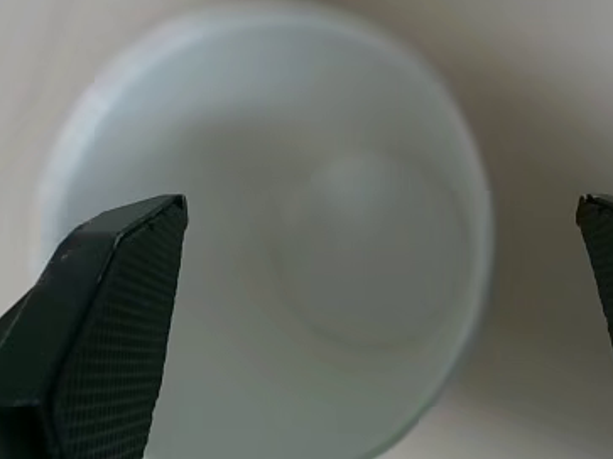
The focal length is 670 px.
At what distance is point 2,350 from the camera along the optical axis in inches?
2.51

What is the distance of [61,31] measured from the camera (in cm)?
24.4

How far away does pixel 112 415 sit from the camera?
0.240ft

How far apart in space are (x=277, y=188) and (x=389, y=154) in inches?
1.19

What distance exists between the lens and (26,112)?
24.9cm

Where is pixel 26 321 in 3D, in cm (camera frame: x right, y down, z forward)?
(-2.7, 0.9, 6.6)

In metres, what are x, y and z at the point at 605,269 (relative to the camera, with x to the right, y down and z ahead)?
(0.043, 0.006, 0.097)

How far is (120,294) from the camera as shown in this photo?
75 millimetres

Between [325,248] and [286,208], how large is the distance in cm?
1.5

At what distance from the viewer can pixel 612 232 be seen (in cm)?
9.4

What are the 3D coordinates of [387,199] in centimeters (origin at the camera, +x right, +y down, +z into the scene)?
(2.1, -0.8, 17.0)

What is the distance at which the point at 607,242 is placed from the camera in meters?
0.096

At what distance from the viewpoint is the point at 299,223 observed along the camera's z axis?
180 millimetres

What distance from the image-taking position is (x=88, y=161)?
0.135 m
